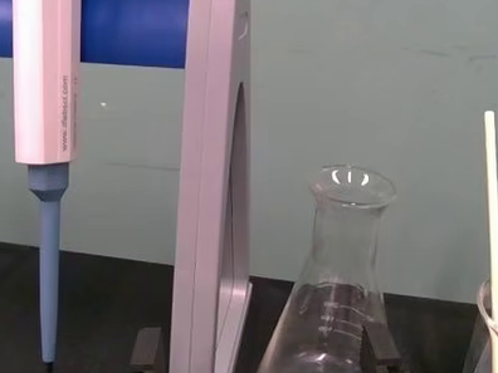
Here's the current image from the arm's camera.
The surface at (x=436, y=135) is five centimetres above the table.
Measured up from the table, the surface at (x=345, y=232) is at thirteen centimetres.
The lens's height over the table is twenty-five centimetres.
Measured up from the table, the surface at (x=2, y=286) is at zero centimetres.
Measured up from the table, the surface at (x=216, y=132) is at eighteen centimetres.
